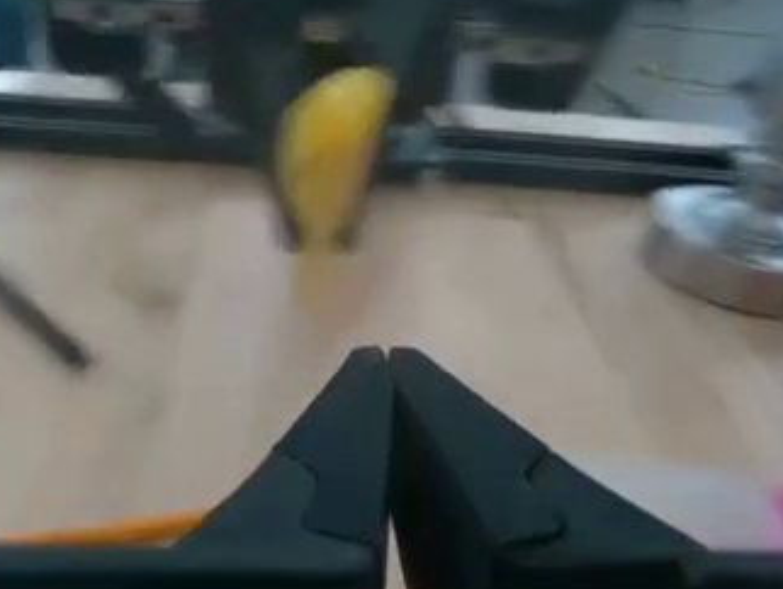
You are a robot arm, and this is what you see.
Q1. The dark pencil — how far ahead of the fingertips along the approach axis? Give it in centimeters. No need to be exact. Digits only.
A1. 28

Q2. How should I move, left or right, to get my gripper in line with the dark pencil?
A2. left

